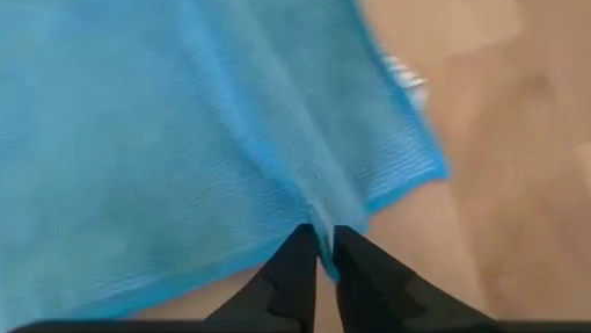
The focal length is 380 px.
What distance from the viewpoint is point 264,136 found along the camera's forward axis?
6.02 inches

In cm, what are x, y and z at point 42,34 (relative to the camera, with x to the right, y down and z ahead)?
(-11.8, -6.1, 17.5)

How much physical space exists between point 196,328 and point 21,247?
16.5 centimetres

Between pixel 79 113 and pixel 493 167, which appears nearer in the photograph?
pixel 493 167

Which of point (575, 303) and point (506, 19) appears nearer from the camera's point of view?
point (575, 303)

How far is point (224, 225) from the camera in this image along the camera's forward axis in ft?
0.487

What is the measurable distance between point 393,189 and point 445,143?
0.028 metres

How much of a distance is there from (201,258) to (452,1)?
14.7cm

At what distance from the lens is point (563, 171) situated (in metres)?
0.140

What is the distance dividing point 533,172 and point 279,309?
125 mm

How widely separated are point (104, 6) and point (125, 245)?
10.9 centimetres

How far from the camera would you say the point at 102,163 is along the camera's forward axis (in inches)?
6.34

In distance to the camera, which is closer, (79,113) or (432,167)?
(432,167)

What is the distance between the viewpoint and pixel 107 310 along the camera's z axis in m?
0.147

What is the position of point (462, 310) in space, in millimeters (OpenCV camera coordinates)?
(28, 24, 62)

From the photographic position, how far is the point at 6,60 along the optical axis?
17.5cm

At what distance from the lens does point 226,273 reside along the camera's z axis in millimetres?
145

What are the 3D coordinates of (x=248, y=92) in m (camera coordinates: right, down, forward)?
(-0.020, -0.031, 0.157)

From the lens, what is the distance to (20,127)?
168 mm

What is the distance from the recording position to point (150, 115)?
0.534ft

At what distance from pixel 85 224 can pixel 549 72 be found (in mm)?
198
